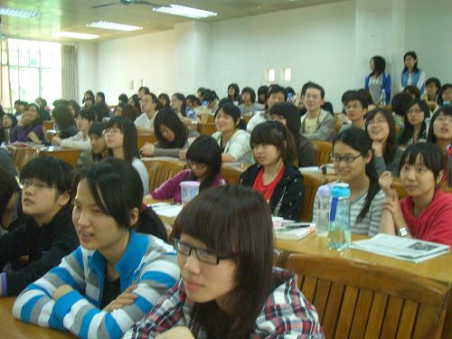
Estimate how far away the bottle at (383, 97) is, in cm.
655.0
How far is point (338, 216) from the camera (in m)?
1.753
